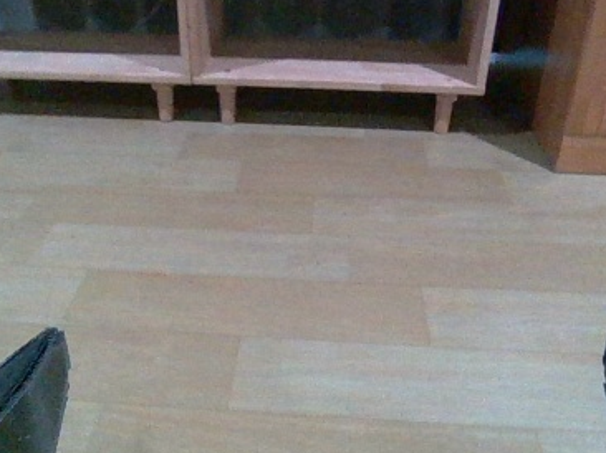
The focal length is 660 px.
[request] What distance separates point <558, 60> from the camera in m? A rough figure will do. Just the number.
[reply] 1.2
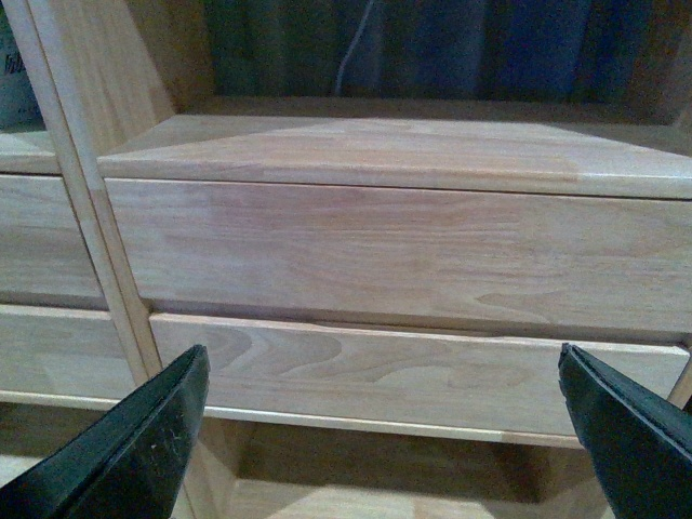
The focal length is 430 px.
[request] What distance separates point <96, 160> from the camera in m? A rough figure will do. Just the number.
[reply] 0.4
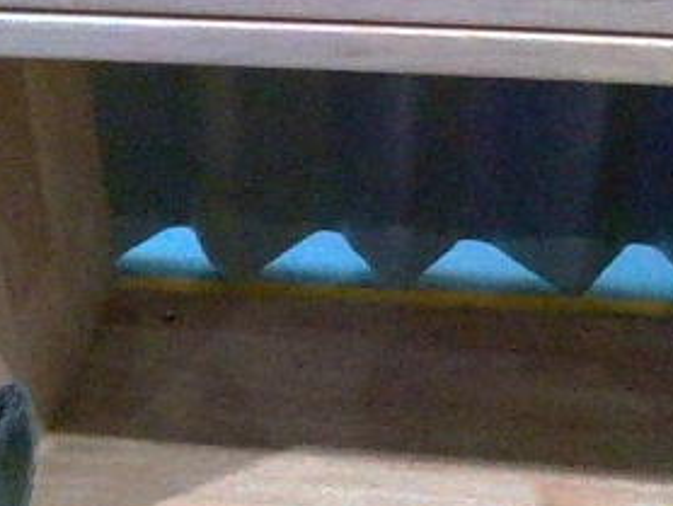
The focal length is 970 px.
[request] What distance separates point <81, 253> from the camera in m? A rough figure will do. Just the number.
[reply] 0.7
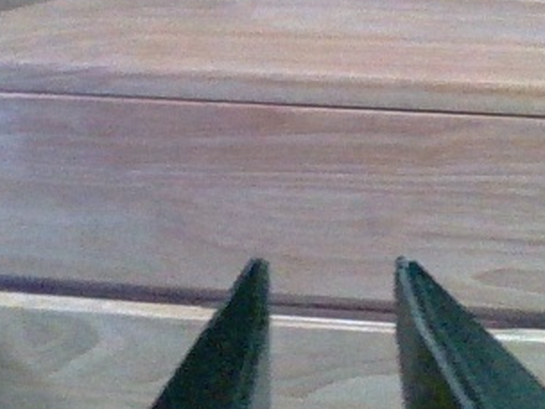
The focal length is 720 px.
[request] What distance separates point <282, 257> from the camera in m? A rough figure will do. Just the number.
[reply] 0.4
